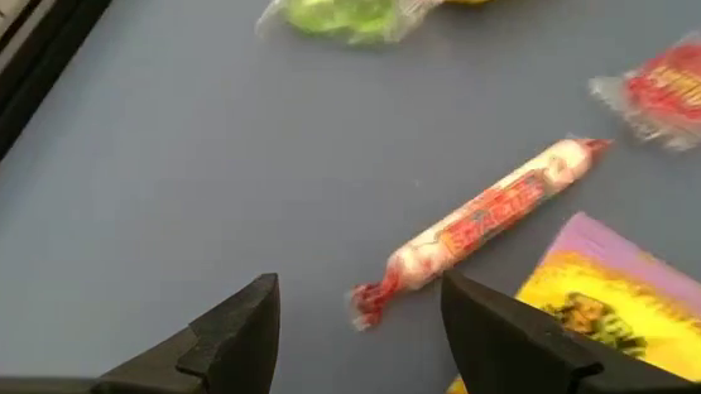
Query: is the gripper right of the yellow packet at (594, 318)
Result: nope
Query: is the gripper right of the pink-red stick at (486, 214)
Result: nope
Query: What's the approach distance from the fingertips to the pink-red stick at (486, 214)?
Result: about 1.0 centimetres
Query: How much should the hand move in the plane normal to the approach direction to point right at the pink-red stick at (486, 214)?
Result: right: 3.4 centimetres, up: 2.1 centimetres
